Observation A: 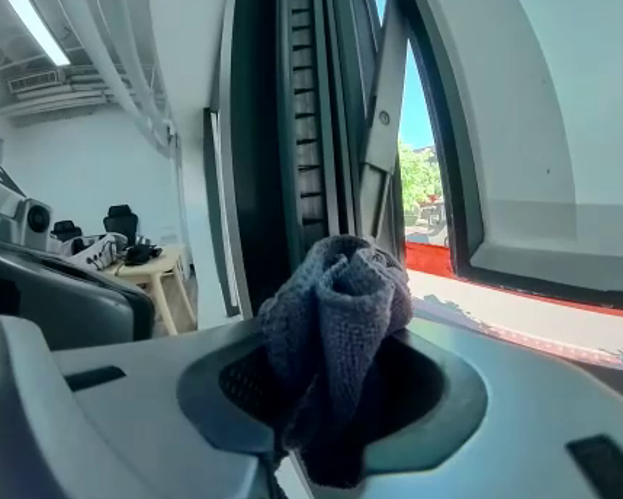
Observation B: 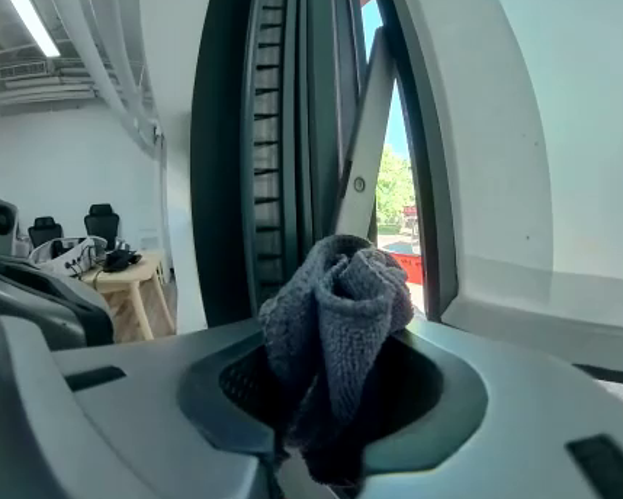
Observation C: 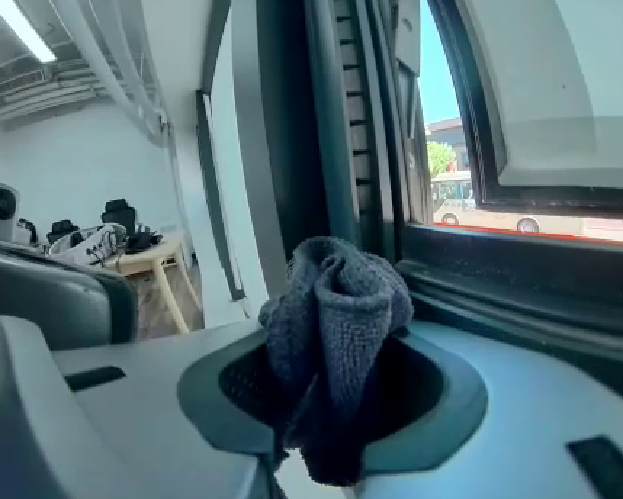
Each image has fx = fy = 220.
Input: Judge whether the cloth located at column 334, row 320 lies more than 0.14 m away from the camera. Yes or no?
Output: no
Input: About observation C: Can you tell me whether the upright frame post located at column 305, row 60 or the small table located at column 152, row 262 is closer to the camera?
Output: The closer one is the upright frame post.
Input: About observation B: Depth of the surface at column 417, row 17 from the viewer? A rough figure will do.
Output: Maybe 0.12 m.
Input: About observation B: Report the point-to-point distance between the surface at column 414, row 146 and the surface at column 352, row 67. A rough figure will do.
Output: I'd say 0.10 m.
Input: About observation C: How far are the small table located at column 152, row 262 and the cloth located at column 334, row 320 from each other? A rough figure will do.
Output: Close to 1.29 m.
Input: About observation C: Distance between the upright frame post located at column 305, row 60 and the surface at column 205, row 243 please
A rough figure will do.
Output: About 2.65 m apart.
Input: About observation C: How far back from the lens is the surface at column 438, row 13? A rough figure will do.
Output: Looks like 0.11 m.
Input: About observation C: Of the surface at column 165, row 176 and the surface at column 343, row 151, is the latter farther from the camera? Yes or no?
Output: no
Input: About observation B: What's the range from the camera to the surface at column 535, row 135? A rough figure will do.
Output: Estimated at 0.10 m.
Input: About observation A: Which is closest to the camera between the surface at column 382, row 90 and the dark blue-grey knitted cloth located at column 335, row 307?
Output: The dark blue-grey knitted cloth located at column 335, row 307, by the look of it.
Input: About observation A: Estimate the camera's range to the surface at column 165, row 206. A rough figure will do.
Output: Close to 2.96 m.
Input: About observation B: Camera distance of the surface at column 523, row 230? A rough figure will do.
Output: About 0.14 m from the camera.
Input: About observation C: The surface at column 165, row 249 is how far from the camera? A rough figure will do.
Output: Close to 1.21 m.
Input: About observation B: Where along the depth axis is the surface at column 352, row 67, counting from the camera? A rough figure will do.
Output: Approximately 0.16 m.
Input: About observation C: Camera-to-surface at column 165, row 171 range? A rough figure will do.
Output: Looks like 2.78 m.
